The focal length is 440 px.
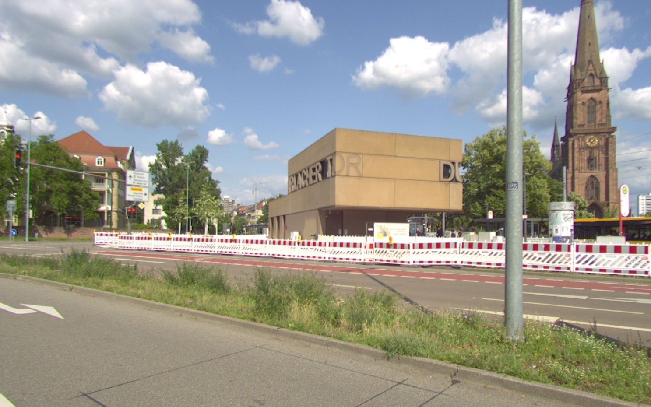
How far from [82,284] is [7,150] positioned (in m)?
86.8

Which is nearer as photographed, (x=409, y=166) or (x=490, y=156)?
(x=409, y=166)

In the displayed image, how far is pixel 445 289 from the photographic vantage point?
37.1 ft

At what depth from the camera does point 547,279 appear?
1358 centimetres

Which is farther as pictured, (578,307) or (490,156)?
(490,156)

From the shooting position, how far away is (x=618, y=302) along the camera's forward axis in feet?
30.2

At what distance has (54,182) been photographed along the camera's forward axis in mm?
79642

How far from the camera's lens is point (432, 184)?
28.6 meters

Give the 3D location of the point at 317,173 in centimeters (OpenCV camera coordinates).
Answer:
(-56, -201, 3040)

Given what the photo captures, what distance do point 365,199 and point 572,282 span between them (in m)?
15.4

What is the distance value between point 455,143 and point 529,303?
852 inches

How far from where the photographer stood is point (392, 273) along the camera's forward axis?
52.3 feet

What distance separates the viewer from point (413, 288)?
11.7m

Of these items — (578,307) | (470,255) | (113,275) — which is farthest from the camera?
(470,255)

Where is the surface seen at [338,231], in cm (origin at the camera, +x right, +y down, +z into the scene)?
(92, 188, 3036)

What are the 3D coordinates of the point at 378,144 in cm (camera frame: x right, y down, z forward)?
(339, -363, 2764)

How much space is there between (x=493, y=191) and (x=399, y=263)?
61.8 meters

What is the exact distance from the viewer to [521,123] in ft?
17.0

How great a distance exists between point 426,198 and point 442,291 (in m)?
17.8

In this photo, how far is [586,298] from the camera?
9842mm

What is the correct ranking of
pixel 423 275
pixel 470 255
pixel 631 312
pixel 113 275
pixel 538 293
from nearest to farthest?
1. pixel 631 312
2. pixel 538 293
3. pixel 113 275
4. pixel 423 275
5. pixel 470 255

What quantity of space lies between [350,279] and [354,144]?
1446 cm
